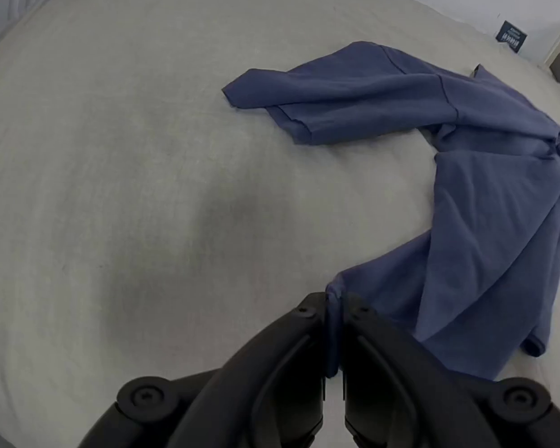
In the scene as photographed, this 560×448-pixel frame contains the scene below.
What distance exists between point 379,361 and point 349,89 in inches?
7.46

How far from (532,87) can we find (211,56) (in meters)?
0.77

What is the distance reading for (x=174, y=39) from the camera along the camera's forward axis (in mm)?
218

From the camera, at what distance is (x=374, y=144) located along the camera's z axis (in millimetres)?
177

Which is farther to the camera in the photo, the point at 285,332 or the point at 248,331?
the point at 248,331

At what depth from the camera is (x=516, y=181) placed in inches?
5.88

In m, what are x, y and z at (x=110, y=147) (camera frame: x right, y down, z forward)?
(-0.124, -0.048, 0.154)

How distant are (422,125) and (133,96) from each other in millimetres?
247

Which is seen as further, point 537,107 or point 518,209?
point 537,107

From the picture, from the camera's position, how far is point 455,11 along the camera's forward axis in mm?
615

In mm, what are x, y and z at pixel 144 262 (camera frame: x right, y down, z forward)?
(-74, 23, 129)

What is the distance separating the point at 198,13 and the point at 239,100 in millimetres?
212

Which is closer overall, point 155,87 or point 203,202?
point 203,202

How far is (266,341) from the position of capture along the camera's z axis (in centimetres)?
7.8

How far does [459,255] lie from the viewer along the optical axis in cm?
13.5

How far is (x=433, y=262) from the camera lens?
0.451 ft

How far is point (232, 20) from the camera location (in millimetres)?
247

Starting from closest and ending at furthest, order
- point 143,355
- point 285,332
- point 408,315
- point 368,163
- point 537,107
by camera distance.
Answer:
point 285,332
point 143,355
point 408,315
point 368,163
point 537,107

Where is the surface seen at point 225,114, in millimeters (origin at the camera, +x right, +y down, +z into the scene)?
(-43, -78, 175)

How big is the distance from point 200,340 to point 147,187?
0.09 meters

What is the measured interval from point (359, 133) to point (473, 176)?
0.318ft

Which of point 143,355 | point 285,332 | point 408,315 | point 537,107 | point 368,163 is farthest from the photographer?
point 537,107

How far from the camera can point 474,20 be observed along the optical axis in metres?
0.61
